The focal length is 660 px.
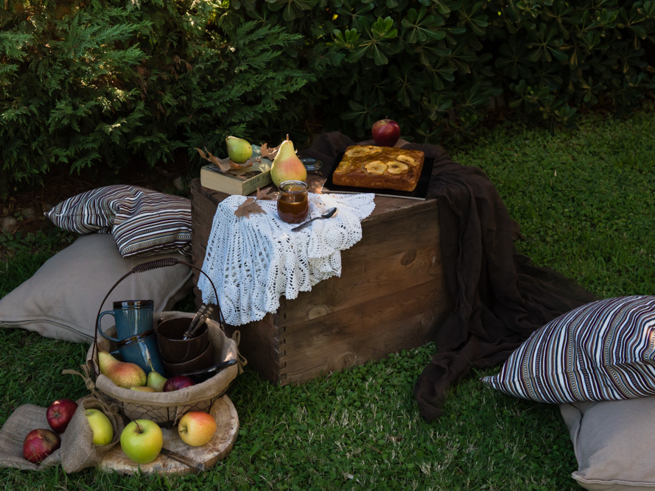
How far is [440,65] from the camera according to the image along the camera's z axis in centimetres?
499

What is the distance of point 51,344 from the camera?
336 cm

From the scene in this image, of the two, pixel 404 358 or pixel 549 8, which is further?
pixel 549 8

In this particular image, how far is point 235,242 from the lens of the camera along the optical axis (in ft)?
9.35

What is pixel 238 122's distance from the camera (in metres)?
4.43

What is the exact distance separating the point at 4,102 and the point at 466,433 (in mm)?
3137

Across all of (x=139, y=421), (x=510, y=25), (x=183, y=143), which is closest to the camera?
(x=139, y=421)

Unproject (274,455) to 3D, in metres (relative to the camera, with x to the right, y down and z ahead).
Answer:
(-0.22, 0.86, 2.70)

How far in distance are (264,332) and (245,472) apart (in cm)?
65

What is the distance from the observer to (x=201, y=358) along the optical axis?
9.15ft

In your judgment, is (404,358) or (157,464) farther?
(404,358)

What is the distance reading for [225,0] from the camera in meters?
4.41

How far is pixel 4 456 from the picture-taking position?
2581 millimetres

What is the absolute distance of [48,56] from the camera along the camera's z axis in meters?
3.81

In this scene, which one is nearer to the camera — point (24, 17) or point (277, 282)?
point (277, 282)

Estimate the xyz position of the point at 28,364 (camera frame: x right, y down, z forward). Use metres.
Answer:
(-1.48, 0.59, 3.22)

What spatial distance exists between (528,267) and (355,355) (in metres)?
1.30

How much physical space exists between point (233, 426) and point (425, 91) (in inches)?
133

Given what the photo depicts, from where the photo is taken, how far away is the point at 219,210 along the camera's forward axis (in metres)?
2.95

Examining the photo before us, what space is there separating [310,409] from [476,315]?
1.03 meters

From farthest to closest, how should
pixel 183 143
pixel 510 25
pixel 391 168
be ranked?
pixel 510 25 > pixel 183 143 > pixel 391 168

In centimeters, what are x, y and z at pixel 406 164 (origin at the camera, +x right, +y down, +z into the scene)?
(39, -41, 329)

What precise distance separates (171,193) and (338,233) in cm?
217
